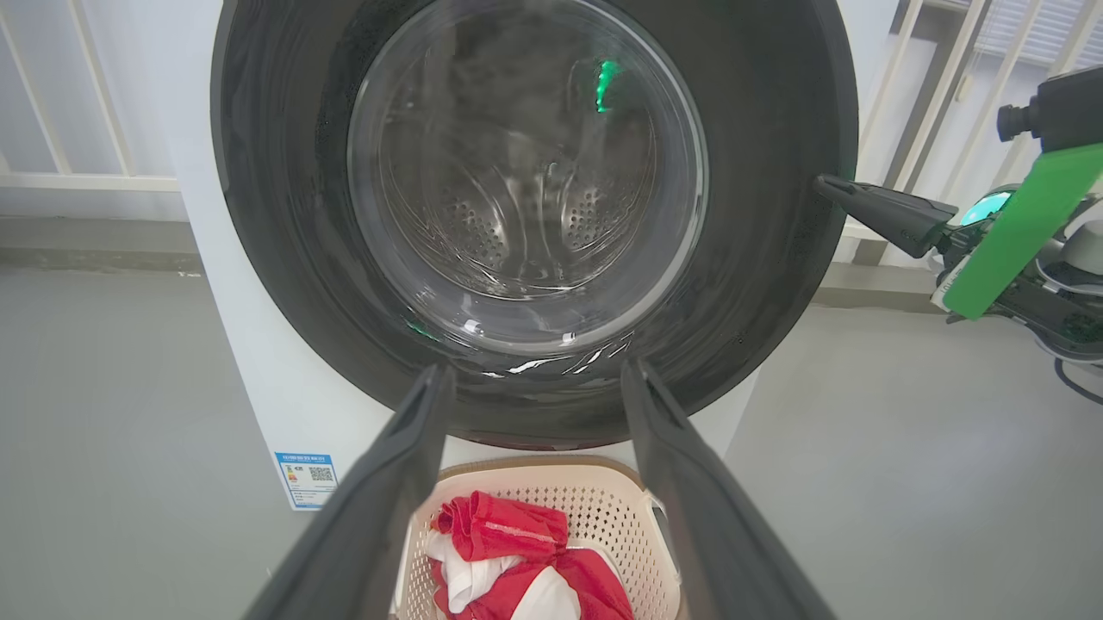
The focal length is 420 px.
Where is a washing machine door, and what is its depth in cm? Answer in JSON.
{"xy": [757, 215], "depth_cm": 35.6}
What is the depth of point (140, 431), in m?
0.713
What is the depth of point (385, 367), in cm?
42.5
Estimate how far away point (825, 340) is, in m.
1.192
